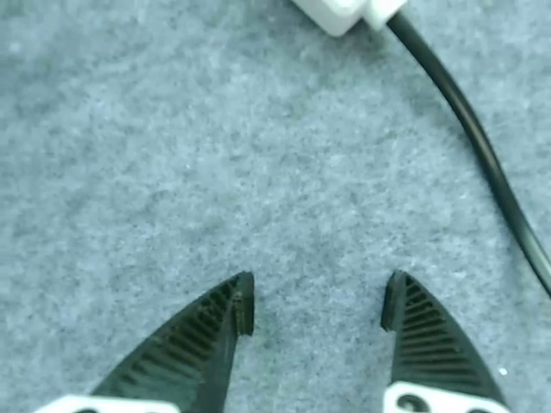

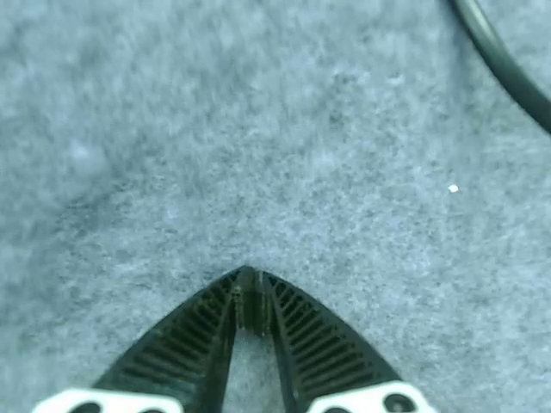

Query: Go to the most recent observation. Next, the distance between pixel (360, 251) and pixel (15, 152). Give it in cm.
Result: 12.9cm
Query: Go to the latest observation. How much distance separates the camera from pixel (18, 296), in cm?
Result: 14.2cm
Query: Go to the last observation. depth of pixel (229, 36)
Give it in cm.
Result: 13.7cm
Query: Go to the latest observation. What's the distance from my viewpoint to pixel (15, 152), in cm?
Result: 13.9cm
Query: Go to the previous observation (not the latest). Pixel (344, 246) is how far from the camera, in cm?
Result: 12.9cm
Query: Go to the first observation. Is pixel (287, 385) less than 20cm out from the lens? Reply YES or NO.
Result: YES
